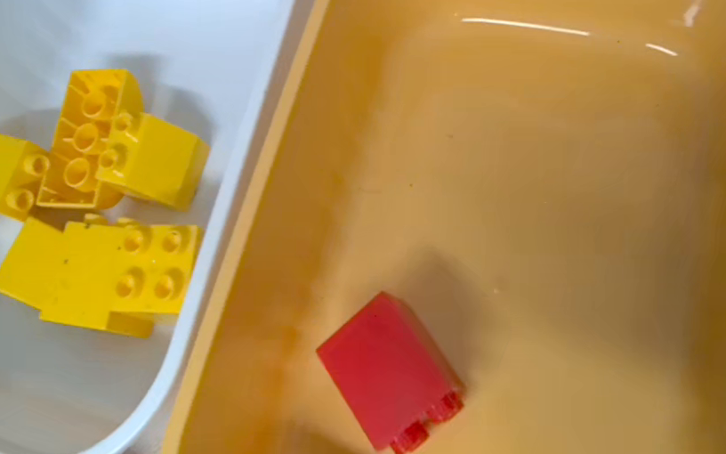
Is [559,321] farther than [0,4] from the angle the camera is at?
No

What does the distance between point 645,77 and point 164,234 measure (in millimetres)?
202

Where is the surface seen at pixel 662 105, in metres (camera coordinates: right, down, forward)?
(0.120, -0.046, 0.240)

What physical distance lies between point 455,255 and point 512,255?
2.3cm

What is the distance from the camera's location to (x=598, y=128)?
0.24 metres

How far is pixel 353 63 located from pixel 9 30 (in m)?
0.17

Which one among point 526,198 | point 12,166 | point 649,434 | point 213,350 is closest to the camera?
point 213,350

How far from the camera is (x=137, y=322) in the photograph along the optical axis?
252 millimetres

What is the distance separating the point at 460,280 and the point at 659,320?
0.239 ft

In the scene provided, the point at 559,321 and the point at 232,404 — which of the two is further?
the point at 559,321

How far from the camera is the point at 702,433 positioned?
0.20 m

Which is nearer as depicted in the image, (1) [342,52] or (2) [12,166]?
(1) [342,52]

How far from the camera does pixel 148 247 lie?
9.19 inches

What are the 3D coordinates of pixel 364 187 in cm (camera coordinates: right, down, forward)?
(0.0, -1.6, 25.6)

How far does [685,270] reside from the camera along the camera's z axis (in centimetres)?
22.3

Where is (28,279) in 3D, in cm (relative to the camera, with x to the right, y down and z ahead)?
(-14.2, 2.0, 25.6)

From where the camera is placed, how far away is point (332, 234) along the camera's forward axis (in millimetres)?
248

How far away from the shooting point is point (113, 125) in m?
0.26

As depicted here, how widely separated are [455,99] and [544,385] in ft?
0.38

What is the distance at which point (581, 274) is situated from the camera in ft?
0.76

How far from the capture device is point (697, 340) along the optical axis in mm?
214

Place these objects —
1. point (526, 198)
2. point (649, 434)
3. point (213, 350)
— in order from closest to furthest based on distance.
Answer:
point (213, 350), point (649, 434), point (526, 198)

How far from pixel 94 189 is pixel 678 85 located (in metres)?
0.26
